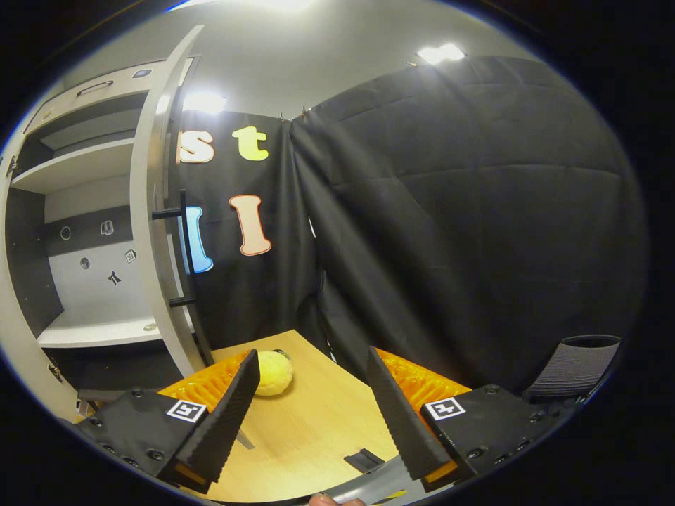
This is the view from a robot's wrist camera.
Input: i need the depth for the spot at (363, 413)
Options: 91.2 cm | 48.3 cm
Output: 48.3 cm
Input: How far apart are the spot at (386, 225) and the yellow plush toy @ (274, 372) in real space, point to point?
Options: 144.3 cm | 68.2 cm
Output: 68.2 cm
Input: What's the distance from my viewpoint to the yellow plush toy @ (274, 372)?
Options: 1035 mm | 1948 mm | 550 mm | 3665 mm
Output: 550 mm
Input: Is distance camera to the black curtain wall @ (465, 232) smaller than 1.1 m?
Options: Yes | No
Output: Yes
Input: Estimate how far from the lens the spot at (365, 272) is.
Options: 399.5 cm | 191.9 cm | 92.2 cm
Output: 92.2 cm
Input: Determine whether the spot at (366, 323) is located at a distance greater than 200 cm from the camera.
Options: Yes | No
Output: No
